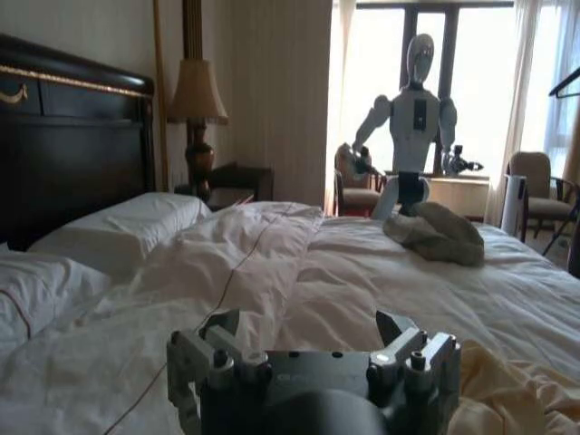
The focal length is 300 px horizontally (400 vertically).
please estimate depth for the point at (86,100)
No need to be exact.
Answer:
The depth is 1.4 meters.
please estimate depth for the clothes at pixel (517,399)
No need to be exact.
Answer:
The depth is 0.5 meters.
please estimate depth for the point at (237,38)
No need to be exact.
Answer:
The depth is 3.4 meters.
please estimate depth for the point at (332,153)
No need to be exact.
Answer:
The depth is 3.8 meters.
